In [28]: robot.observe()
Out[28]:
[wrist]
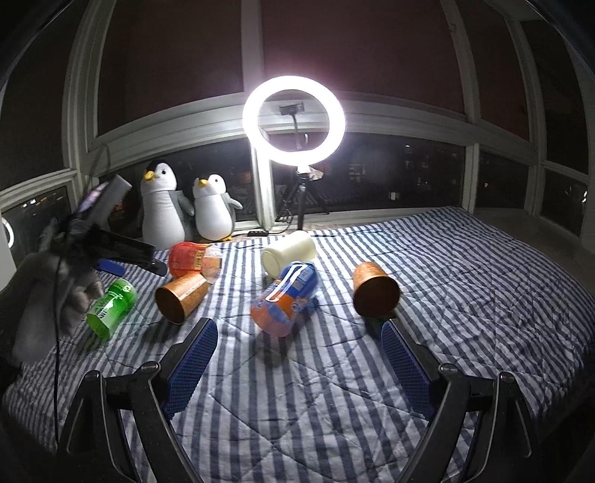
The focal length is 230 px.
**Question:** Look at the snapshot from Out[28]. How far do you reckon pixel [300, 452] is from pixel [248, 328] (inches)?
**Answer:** roughly 7.9 inches

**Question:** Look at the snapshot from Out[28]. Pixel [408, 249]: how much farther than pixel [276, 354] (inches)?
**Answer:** roughly 9.3 inches

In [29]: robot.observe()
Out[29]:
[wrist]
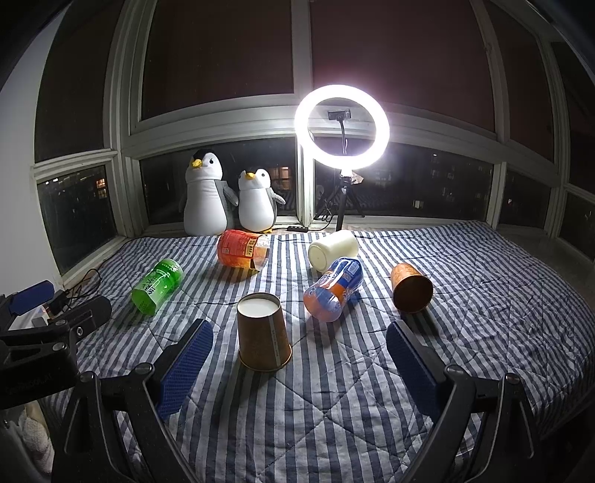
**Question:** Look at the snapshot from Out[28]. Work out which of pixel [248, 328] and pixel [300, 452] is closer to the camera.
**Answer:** pixel [300, 452]

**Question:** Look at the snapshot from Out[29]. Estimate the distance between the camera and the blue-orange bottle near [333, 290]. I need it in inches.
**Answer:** roughly 13.2 inches

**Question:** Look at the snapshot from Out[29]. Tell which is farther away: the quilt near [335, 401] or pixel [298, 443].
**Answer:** the quilt near [335, 401]

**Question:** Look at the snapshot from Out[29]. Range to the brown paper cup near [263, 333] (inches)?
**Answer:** roughly 9.7 inches

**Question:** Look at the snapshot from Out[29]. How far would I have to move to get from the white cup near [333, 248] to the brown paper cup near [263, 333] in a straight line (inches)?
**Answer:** roughly 10.2 inches

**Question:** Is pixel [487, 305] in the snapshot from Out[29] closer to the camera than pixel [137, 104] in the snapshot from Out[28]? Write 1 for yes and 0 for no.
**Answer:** 1

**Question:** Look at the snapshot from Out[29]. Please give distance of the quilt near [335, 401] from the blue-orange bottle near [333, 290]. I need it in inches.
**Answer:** roughly 6.4 inches

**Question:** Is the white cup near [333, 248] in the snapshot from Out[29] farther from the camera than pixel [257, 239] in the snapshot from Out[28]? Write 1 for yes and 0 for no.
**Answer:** 0

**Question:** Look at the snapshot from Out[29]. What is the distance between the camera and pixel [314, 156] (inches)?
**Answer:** roughly 24.4 inches

